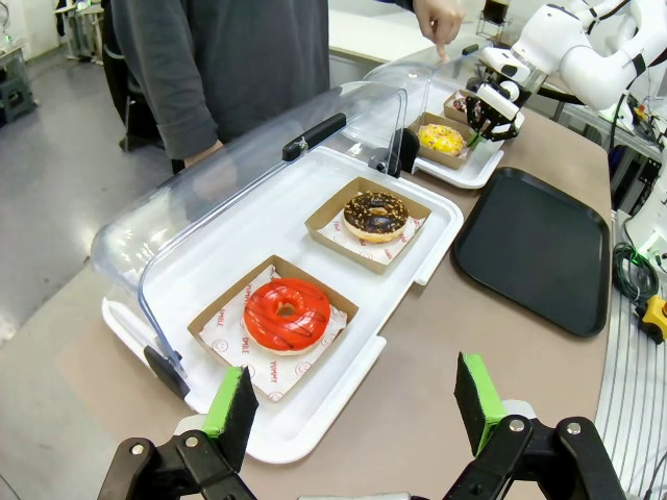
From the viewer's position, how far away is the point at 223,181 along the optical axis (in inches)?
12.28

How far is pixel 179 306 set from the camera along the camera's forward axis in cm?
43.4

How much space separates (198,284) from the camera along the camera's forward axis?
1.497 ft

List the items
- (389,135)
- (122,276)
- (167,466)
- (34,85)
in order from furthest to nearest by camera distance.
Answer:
1. (34,85)
2. (389,135)
3. (122,276)
4. (167,466)

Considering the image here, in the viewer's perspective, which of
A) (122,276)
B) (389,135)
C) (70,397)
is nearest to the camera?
(122,276)

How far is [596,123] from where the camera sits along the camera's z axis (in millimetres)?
1408

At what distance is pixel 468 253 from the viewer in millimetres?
536

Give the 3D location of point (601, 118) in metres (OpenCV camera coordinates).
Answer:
(1.279, -0.655, 1.392)

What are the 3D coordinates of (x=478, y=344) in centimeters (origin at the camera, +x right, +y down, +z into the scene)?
(17.9, 10.9, 43.3)

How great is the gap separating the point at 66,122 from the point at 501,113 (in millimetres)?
3188

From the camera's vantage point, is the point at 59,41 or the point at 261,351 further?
the point at 59,41

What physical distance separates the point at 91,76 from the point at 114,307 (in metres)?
4.005

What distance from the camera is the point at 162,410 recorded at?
0.352 m

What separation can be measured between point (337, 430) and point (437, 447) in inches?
4.18

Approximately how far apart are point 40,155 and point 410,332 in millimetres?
2877

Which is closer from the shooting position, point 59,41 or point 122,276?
point 122,276

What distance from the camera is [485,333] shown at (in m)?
0.444

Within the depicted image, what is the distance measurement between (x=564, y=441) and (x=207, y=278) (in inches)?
17.52

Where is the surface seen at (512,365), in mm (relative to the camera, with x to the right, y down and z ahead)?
(219, 134, 414)

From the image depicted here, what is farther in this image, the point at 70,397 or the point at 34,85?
the point at 34,85

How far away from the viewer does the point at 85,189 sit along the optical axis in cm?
185.0

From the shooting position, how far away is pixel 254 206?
56.0 cm

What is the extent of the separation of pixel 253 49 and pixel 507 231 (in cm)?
52.3
